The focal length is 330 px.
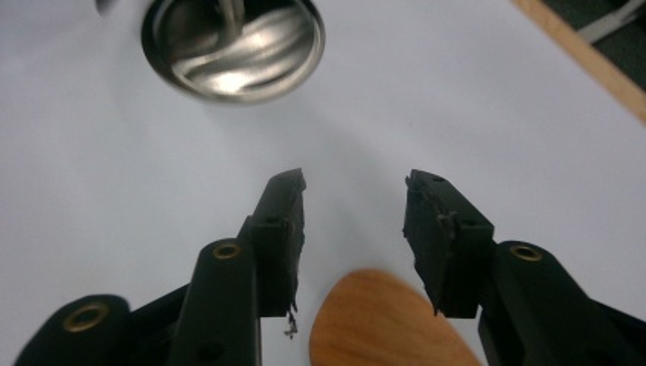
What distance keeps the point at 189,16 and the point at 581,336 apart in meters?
0.310

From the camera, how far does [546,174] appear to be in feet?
0.855

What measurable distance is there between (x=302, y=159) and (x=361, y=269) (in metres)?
0.087

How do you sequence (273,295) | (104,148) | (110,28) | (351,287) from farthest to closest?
1. (110,28)
2. (104,148)
3. (351,287)
4. (273,295)

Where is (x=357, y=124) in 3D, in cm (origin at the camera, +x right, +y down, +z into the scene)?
(2.7, -4.5, 25.7)

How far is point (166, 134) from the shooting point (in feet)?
0.775

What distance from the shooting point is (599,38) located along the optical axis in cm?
123.7

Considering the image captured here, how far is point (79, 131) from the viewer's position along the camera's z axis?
0.230 m

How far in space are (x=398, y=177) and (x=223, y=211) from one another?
0.415 feet

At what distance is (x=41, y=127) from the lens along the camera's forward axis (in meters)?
0.228

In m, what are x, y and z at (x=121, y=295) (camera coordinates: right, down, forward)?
(-0.120, 0.067, 0.196)

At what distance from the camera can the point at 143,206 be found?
0.710 feet

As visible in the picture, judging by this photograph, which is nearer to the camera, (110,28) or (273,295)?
(273,295)

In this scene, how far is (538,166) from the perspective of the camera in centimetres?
26.2

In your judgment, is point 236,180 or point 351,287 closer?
point 351,287

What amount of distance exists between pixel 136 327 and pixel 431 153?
0.766 ft

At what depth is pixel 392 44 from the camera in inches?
11.47

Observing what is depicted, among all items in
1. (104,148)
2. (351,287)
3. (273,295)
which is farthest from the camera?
(104,148)

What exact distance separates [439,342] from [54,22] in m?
0.367

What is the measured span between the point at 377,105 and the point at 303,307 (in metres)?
0.161

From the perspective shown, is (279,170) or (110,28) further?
(110,28)

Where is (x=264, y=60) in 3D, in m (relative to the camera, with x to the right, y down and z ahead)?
(-0.046, -0.098, 0.264)

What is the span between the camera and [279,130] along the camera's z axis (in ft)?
0.813
